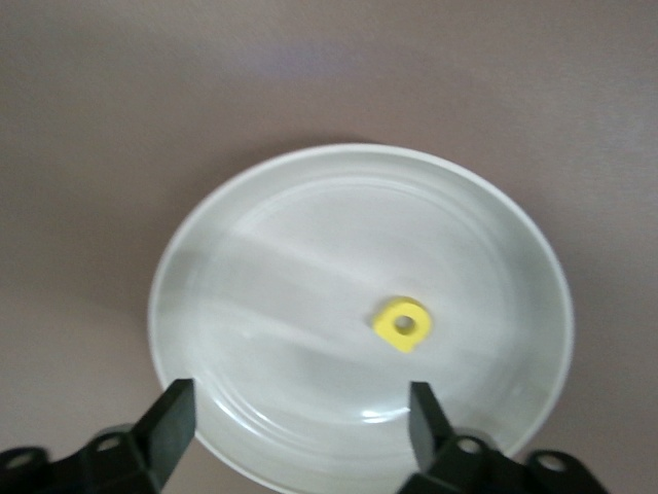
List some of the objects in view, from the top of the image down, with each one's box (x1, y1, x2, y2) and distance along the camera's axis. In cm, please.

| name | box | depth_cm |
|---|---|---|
| white plate | [149, 144, 573, 494] | 20.2 |
| yellow plastic piece | [373, 297, 432, 353] | 20.2 |

